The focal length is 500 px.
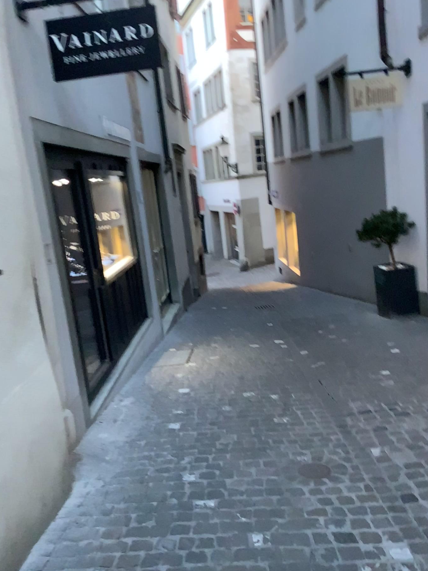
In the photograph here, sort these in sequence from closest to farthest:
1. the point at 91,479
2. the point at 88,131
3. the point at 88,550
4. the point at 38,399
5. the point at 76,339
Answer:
1. the point at 88,550
2. the point at 38,399
3. the point at 91,479
4. the point at 76,339
5. the point at 88,131

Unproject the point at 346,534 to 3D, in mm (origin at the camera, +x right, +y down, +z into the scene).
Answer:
(578, 1083, 2220)

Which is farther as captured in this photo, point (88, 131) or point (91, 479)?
point (88, 131)

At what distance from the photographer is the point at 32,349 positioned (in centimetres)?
239

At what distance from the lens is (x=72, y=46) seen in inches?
130

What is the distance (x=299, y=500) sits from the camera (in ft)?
8.25

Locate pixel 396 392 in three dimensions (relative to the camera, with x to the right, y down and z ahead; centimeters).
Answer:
(144, 84, 401)

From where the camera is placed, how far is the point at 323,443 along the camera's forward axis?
3177mm

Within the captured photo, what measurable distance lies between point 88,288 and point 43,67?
6.01 ft

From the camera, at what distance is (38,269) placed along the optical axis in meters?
2.99

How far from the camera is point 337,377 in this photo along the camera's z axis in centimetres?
452

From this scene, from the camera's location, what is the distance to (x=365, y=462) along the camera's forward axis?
9.46 feet

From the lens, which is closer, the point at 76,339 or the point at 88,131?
the point at 76,339

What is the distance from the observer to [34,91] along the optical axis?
3387 millimetres

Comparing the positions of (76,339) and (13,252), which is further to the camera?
(76,339)

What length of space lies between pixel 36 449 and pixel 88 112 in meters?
3.36

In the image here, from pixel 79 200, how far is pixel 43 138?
870 mm

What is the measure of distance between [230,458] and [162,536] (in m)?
0.85

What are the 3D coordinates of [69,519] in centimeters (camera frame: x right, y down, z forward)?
(-71, 115, 248)

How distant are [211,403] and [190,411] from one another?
0.21 meters

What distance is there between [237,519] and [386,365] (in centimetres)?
280

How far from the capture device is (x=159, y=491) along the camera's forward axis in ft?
8.86

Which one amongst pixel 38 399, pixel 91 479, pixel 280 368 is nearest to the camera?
pixel 38 399
